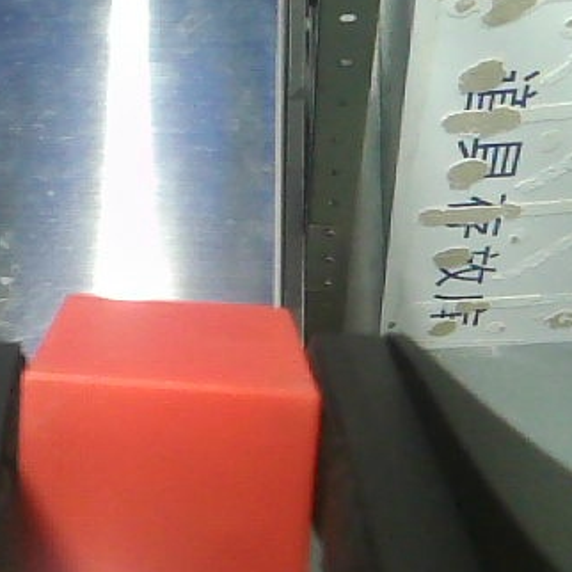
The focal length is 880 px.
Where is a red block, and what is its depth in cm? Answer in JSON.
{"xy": [171, 413], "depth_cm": 9.5}
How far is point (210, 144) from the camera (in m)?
0.350
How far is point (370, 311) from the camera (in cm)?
112.6
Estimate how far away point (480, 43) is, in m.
0.809
